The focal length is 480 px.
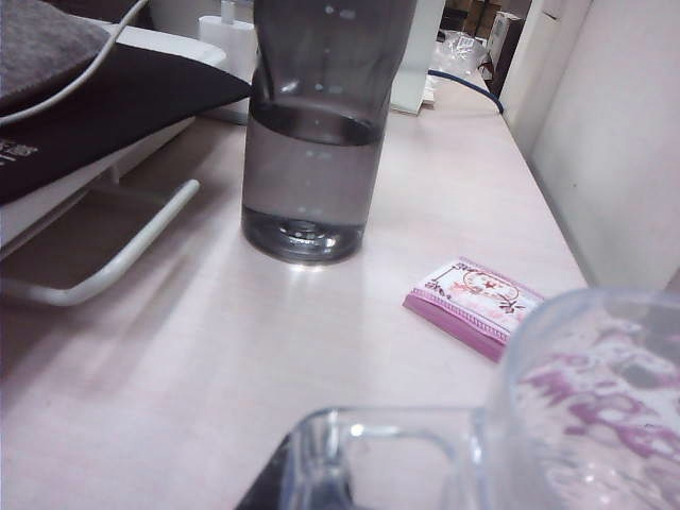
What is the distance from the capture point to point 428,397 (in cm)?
19.3

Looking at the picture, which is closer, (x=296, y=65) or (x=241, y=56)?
(x=296, y=65)

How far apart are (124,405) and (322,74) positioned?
0.495 ft

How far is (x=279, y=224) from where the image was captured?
0.248m

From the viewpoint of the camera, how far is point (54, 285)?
0.208 m

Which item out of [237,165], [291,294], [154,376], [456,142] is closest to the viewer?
[154,376]

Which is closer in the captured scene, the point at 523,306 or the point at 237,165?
the point at 523,306

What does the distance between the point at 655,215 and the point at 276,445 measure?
261mm

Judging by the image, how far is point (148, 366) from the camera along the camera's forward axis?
182 millimetres

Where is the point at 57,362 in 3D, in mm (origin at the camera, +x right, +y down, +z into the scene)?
(-106, 39, 177)

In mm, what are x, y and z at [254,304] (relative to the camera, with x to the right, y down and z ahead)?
(-44, 22, 222)

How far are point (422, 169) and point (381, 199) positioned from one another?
3.05 inches

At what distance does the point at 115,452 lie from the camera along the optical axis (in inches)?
6.02

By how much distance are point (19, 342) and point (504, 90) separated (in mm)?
631

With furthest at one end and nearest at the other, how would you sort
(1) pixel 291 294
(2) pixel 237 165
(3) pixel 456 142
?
1. (3) pixel 456 142
2. (2) pixel 237 165
3. (1) pixel 291 294

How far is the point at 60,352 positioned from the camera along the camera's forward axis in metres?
0.181

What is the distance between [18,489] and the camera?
0.138 meters

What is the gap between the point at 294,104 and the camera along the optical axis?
0.707ft

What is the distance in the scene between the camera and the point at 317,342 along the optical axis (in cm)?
20.8

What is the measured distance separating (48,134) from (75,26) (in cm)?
7.7

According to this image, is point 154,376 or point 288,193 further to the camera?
point 288,193

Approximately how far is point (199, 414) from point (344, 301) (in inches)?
3.53

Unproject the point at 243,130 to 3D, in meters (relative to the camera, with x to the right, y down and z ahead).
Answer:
(-0.087, -0.104, 0.399)
